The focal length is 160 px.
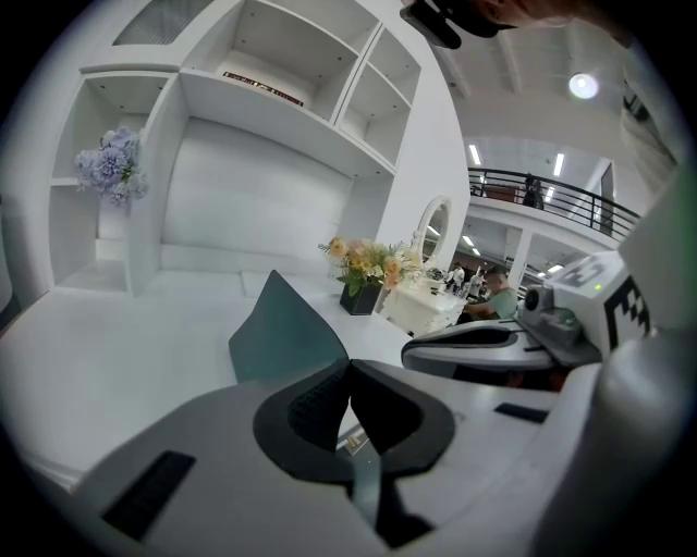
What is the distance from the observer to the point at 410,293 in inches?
43.13

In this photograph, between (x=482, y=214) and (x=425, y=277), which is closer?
(x=425, y=277)

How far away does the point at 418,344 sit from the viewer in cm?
12.1

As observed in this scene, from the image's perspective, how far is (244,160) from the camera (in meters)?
0.44

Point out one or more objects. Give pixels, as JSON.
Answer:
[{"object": "teal cover", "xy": [285, 326]}]

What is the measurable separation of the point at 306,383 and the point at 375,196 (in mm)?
675

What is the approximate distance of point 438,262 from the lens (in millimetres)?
1591

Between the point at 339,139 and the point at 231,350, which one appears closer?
the point at 231,350

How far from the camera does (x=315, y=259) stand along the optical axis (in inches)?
30.22

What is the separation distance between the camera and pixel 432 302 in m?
1.03

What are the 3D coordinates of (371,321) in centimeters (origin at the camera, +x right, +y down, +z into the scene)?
(8.0, 13.9, 52.0)

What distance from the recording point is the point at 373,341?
418 millimetres

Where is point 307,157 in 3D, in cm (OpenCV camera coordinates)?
(-15.8, -48.6, 55.9)

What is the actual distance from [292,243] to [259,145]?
0.40 meters

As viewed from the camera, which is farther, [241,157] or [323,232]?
[323,232]

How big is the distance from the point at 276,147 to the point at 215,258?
45.7 centimetres

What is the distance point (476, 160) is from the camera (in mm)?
2873

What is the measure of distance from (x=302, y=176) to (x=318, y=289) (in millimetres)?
459
